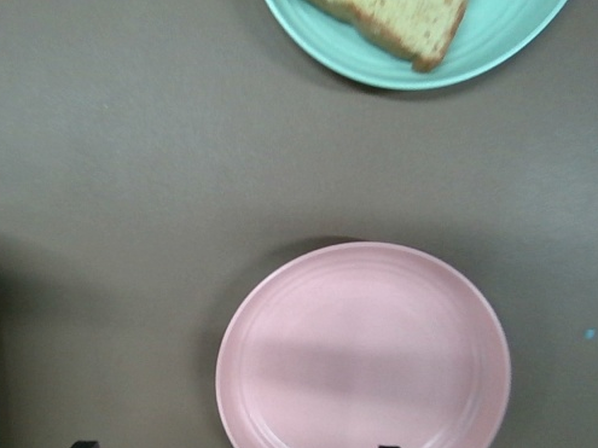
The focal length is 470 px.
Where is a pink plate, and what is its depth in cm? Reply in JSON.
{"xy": [363, 374], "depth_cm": 33.8}
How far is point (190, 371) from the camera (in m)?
0.345
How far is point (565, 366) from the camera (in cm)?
33.4
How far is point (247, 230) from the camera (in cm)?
32.0
